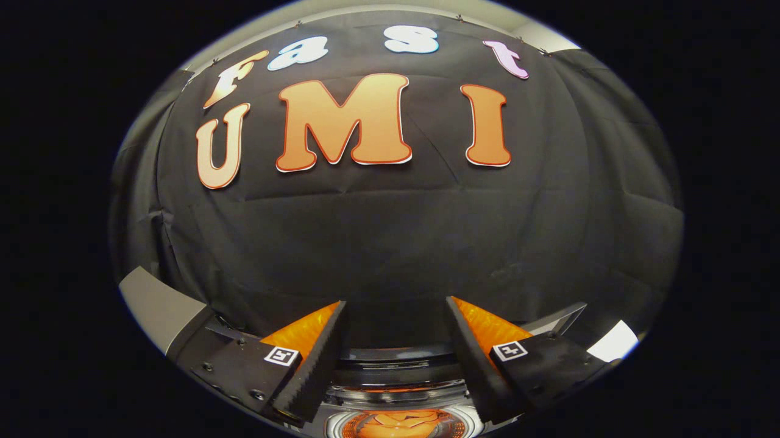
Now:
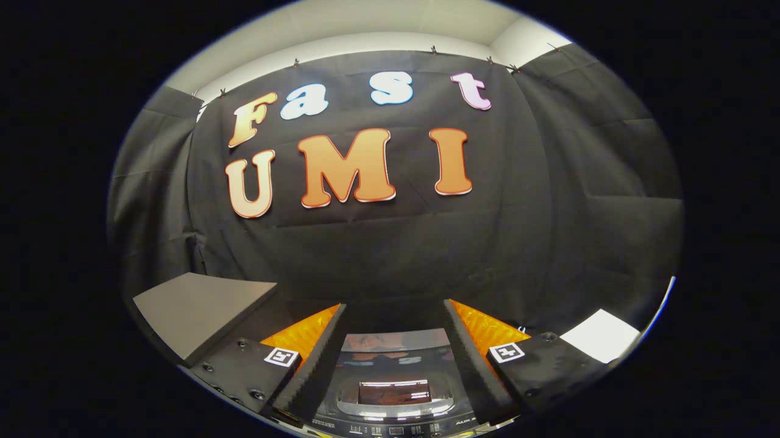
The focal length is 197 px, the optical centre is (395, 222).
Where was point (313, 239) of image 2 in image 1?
[290, 217]
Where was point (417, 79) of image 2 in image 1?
[443, 36]
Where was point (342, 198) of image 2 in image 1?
[333, 159]
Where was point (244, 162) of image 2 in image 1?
[215, 121]
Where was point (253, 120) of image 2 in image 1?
[235, 77]
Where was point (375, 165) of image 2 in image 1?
[384, 116]
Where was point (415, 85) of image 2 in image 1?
[442, 40]
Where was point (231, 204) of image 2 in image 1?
[198, 173]
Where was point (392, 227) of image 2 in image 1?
[402, 204]
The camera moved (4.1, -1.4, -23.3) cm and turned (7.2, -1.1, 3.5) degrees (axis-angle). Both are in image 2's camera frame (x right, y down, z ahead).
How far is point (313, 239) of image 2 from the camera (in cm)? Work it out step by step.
In image 1: (290, 217)
Lens distortion: too large to triangulate
Estimated depth ≈ 75.3 cm
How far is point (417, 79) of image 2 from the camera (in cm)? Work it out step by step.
In image 1: (443, 36)
Lens distortion: too large to triangulate
Estimated depth ≈ 67.9 cm
